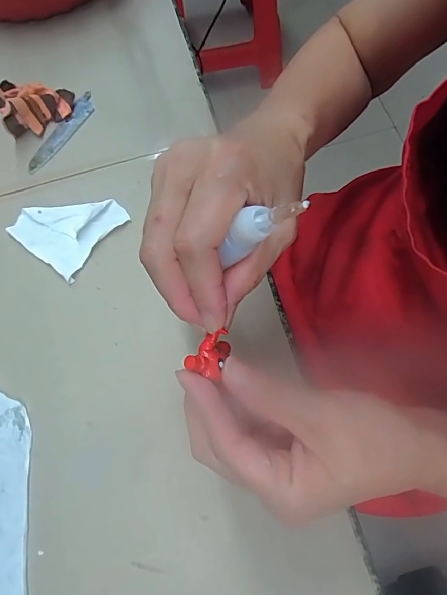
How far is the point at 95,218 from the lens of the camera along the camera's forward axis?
0.366 metres

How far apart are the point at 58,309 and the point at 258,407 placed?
0.714 feet

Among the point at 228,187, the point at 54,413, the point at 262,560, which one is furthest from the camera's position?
the point at 54,413

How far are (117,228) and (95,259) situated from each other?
0.034m

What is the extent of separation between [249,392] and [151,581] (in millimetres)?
179

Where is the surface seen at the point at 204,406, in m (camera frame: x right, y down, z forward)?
(-0.009, 0.051, 0.192)

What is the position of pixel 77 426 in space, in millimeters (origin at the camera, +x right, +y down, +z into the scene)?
(-114, 101, 318)

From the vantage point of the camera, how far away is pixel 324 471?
18.5 centimetres

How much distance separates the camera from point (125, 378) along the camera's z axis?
338mm

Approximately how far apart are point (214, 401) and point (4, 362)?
0.216 meters

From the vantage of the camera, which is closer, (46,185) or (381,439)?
(381,439)

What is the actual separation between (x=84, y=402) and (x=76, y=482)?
5.9 centimetres

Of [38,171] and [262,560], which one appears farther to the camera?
[38,171]

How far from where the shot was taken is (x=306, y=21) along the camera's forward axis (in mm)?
1218

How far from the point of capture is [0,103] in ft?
1.319

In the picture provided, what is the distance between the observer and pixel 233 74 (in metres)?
1.210

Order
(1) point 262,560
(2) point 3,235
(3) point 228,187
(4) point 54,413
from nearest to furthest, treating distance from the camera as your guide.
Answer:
(3) point 228,187
(1) point 262,560
(4) point 54,413
(2) point 3,235

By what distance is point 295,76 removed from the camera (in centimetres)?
29.7

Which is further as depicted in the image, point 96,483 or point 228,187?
point 96,483

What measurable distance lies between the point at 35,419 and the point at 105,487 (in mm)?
76

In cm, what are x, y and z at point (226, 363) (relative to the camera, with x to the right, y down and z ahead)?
(0.1, 3.3, 20.1)

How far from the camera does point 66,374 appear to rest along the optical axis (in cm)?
33.2

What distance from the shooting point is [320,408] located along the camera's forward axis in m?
0.194
